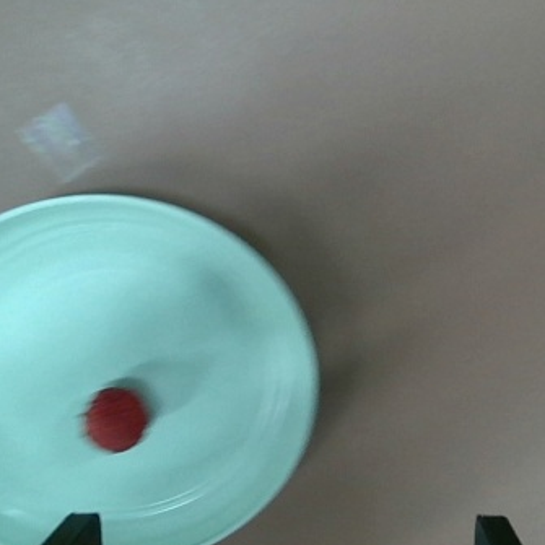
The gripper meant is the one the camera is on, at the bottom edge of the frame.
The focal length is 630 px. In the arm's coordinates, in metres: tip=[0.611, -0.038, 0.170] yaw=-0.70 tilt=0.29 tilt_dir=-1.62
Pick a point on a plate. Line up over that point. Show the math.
Plate: pixel (2, 298)
Spot straight below the gripper: (249, 312)
Gap right in the image ≈ -0.116 m
Gap up in the image ≈ 0.016 m
Image right, in the arm's axes = (cos(yaw), sin(yaw)) = (cos(-0.70), sin(-0.70)) = (0.765, -0.644)
Image up, in the arm's axes = (-sin(yaw), cos(yaw)) = (0.644, 0.765)
Move = gap right × image right + gap up × image up = -0.116 × (0.765, -0.644) + 0.016 × (0.644, 0.765) = (-0.078, 0.087) m
New position = tip + move = (0.611, -0.038) + (-0.078, 0.087) = (0.533, 0.049) m
Distance to move = √((-0.078)² + 0.087²) = 0.117 m
Lined up already (within 0.02 m)? 0.117 ≥ 0.02, so no
